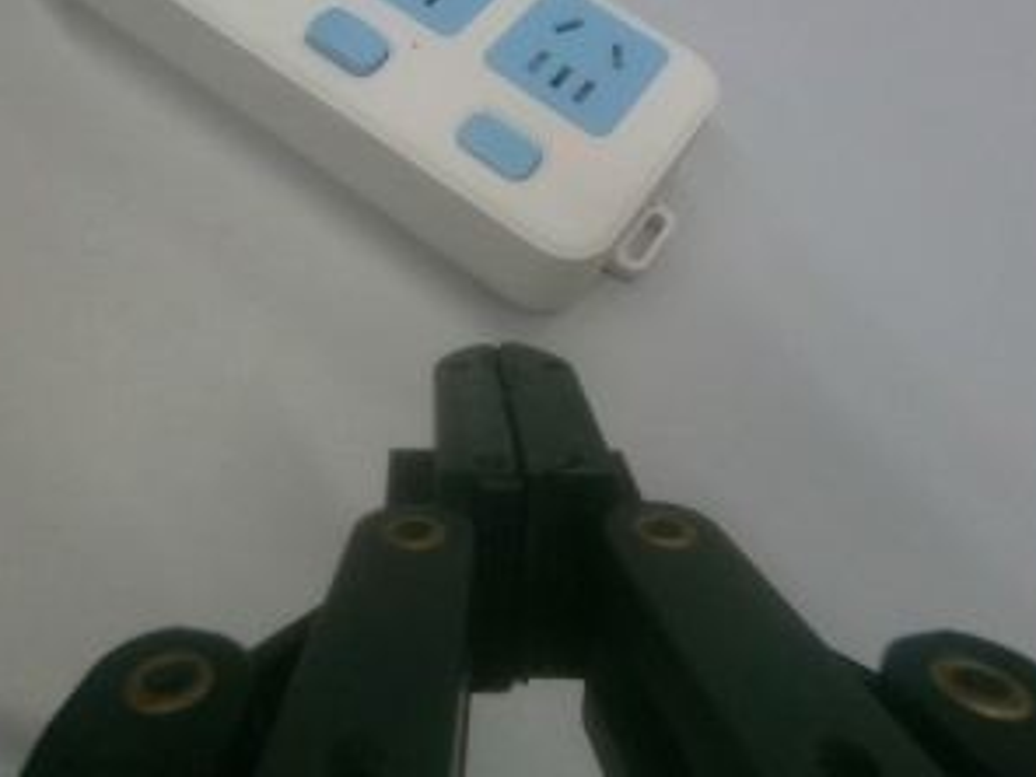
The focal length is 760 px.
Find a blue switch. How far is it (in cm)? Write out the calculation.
Pixel: (488, 138)
Opposite edges: (468, 125), (535, 170)
Size in pixels = sqrt((535 - 468)^2 + (170 - 125)^2) = 81 px
True size ≈ 1.8 cm
Distance = focal length * true size / size in pixels = 760 * 1.8 / 81 = 16.9 cm
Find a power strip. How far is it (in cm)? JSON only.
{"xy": [470, 85], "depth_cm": 17.1}
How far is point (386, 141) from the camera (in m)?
0.163
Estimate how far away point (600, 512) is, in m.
0.081
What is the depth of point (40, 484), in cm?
15.8
